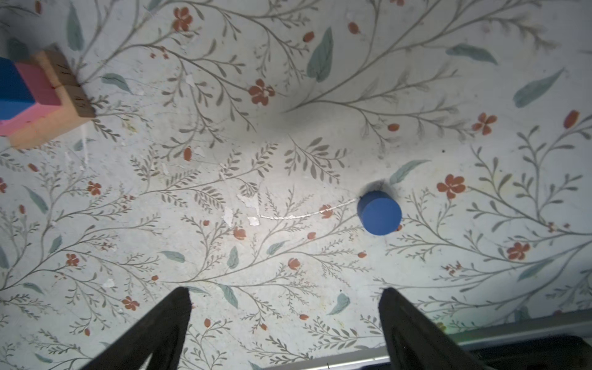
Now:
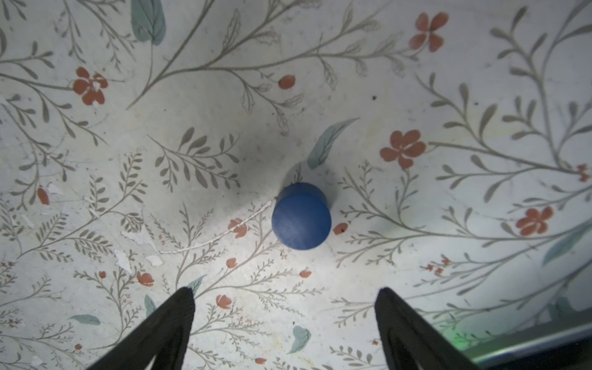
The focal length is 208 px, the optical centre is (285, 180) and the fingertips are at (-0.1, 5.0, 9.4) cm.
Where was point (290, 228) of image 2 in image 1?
[371, 220]
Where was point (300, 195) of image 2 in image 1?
[387, 199]
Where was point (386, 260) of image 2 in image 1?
[420, 256]
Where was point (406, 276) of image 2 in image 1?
[430, 271]
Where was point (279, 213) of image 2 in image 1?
[369, 207]
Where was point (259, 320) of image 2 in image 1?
[315, 283]
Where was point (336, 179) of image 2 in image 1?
[404, 195]
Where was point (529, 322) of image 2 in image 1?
[501, 320]
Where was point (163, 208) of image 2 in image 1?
[277, 185]
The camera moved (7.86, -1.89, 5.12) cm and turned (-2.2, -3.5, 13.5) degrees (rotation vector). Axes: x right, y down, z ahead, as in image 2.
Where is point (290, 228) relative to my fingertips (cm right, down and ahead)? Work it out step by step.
Same point in image 1: (371, 220)
Lens distortion: small
Without the rotation = (371, 220) rotated by (2.2, 3.5, -13.5) degrees = (392, 190)
Parallax in x = 392 - 290 = 102 px
Pixels from centre = 392 - 285 = 107 px
Depth = (focal length × move right - pixels from centre × move ahead) / parallax = (208 × 7.86 - 107 × 5.12) / 102 = (1634.88 - 547.84) / 102 = 1087.04 / 102 = 10.7 cm
Right of the camera ≈ 0.3 cm
Down from the camera ≈ 2.3 cm
Offset = (right, down, depth) - fingertips = (0.3, 2.3, 10.7) - (-0.1, 5.0, 9.4) = (0.4, -2.7, 1.3) cm
Would the fingertips close on that exact spot? no
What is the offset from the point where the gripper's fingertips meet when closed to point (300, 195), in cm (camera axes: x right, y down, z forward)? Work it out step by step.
Same point in image 1: (387, 199)
Lens distortion: small
Without the rotation = (387, 199) rotated by (2.2, 3.5, -13.5) degrees = (404, 165)
Parallax in x = 404 - 300 = 104 px
Pixels from centre = 404 - 285 = 119 px
Depth = (focal length × move right - pixels from centre × move ahead) / parallax = (208 × 7.86 - 119 × 5.12) / 104 = (1634.88 - 609.28) / 104 = 1025.6 / 104 = 9.9 cm
Right of the camera = (x - centre x) × depth / focal length = (300 - 285) × 9.9 / 208 = 0.7 cm
Down from the camera = (y - centre y) × depth / focal length = (195 - 180) × 9.9 / 208 = 0.7 cm
Offset = (right, down, depth) - fingertips = (0.7, 0.7, 9.9) - (-0.1, 5.0, 9.4) = (0.8, -4.3, 0.5) cm
Would the fingertips close on that exact spot? no
